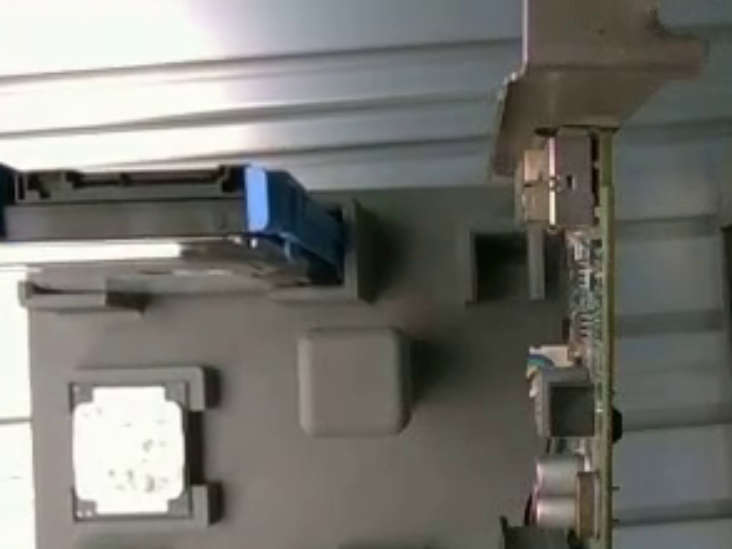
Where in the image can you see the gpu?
[585, 368]

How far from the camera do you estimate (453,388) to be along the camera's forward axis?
402mm

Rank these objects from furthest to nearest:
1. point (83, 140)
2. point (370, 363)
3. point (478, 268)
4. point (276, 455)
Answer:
1. point (83, 140)
2. point (276, 455)
3. point (478, 268)
4. point (370, 363)

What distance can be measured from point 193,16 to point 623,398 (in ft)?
0.79

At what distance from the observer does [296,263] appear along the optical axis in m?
0.32

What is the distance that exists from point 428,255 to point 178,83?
128 millimetres

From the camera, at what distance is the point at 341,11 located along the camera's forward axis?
1.397 feet

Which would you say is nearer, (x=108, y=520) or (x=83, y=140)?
(x=108, y=520)

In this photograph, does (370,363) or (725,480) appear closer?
(370,363)

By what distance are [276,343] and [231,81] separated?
112 mm

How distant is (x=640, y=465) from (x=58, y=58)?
297 millimetres

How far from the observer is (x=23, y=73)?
0.44m

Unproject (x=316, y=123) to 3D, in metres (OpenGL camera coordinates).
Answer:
(-0.020, 0.062, -0.424)

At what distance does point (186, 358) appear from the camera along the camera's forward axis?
415mm

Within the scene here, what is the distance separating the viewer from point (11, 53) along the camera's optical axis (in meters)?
0.44

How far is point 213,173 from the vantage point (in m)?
0.27

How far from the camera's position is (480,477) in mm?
398

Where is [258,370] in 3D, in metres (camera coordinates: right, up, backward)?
(-0.043, -0.040, -0.412)
